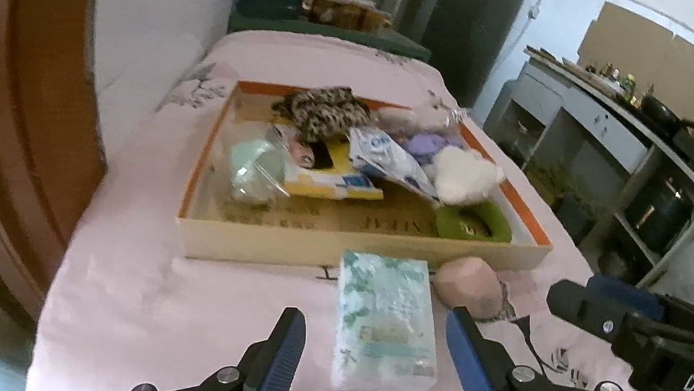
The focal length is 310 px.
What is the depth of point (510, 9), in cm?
182.3
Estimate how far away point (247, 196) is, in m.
0.199
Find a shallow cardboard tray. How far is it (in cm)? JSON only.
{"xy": [331, 241], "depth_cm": 18.5}
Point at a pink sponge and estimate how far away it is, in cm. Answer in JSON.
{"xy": [470, 287], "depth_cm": 19.0}
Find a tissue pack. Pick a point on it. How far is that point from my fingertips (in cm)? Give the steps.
Where the fingertips would meet: pixel (377, 313), depth: about 13.1 cm
Tissue pack: pixel (384, 325), depth: about 15.1 cm
Forward = object depth - fingertip depth = 15.1 - 13.1 = 2.0 cm
Right of the fingertips: about 0.3 cm
Down from the fingertips: about 1.2 cm
Straight-line distance = sqrt(forward^2 + right^2 + down^2) = sqrt(2.0^2 + 0.3^2 + 1.2^2) = 2.4 cm
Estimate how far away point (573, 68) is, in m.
1.075
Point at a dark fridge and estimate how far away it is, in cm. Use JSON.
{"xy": [470, 11], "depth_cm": 179.2}
